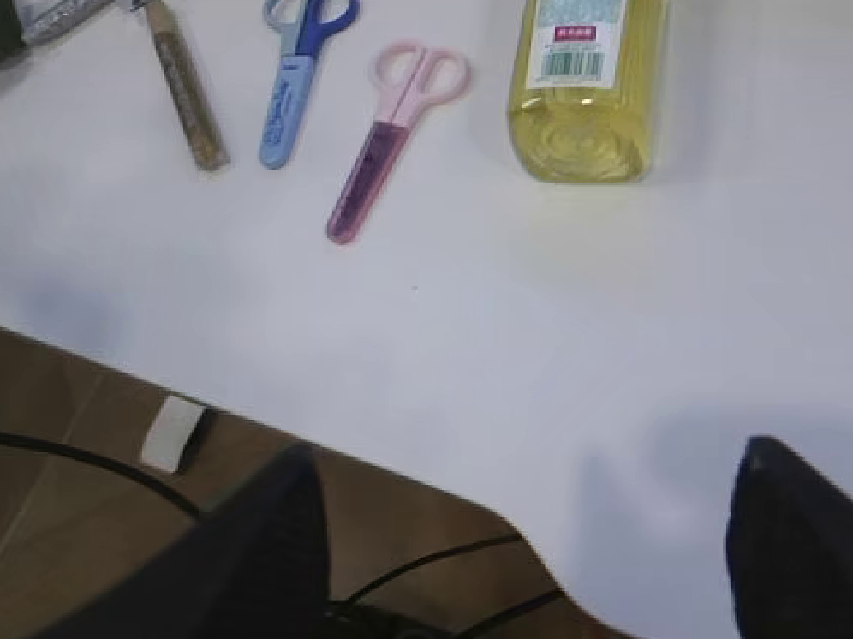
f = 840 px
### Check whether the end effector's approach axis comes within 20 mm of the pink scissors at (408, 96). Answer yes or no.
No

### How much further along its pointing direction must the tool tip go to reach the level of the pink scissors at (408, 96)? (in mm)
Moving straight along its axis, the tool tip reaches the level of the pink scissors at (408, 96) after 334 mm.

